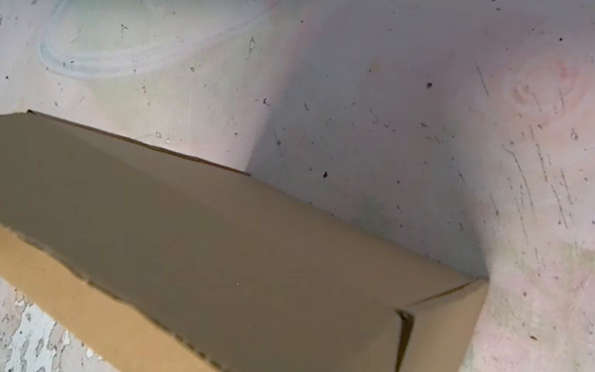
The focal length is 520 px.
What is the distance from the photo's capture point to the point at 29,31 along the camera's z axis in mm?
424

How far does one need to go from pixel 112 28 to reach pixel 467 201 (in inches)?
11.00

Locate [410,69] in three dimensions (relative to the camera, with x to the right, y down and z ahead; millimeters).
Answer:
(63, -61, 281)

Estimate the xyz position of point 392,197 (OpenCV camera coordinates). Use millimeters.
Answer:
(52, 5, 285)

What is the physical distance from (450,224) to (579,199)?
6.1cm

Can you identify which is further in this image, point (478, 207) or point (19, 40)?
point (19, 40)

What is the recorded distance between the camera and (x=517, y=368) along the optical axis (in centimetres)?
25.6

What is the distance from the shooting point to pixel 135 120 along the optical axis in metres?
0.37

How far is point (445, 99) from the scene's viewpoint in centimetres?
27.2

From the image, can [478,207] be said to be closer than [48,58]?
Yes

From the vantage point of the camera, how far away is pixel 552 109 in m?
0.25

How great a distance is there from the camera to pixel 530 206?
254 millimetres

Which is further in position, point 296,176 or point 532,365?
point 296,176

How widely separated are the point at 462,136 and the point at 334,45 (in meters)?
0.09

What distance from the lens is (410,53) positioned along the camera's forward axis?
28.1 centimetres

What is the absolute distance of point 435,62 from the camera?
0.902 ft

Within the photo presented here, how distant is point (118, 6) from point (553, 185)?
1.033 ft

